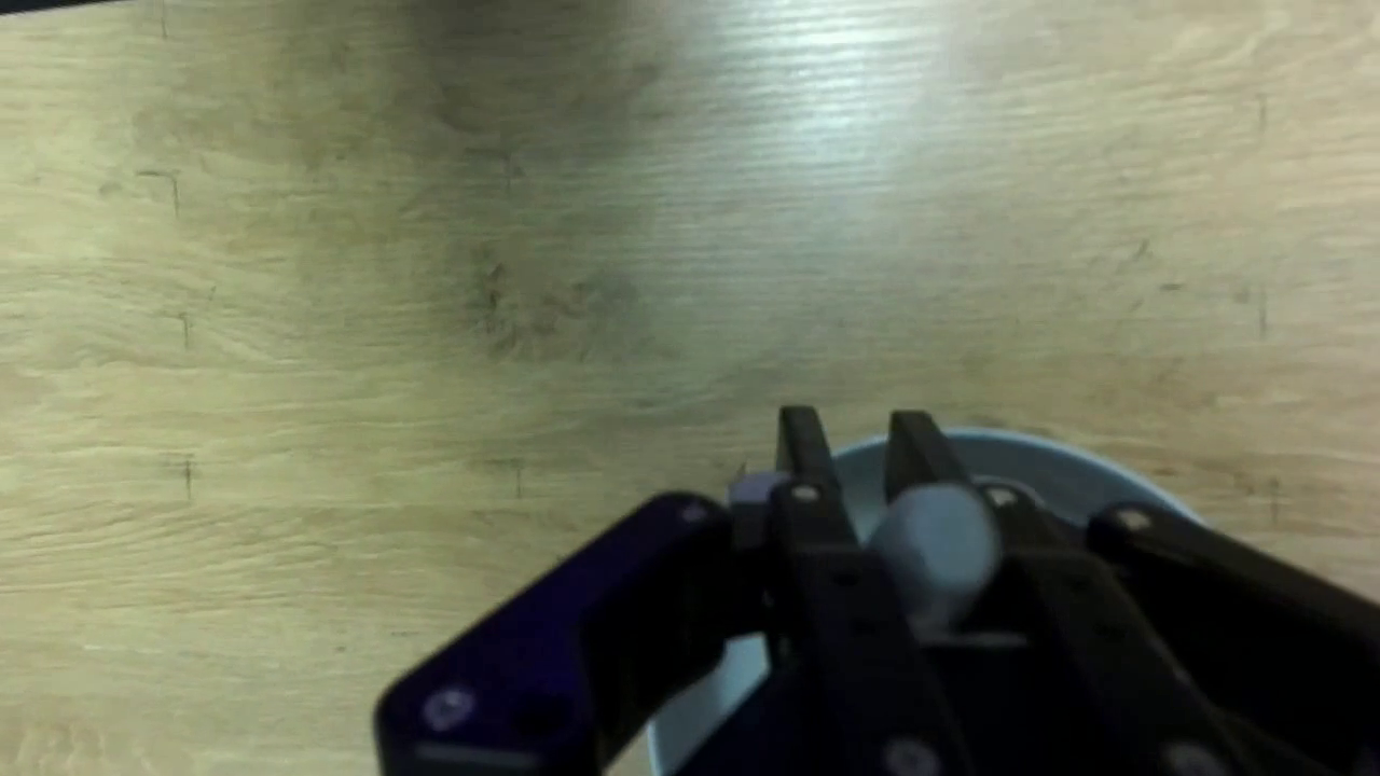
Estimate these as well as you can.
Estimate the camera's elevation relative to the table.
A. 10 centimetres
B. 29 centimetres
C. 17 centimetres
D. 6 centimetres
B
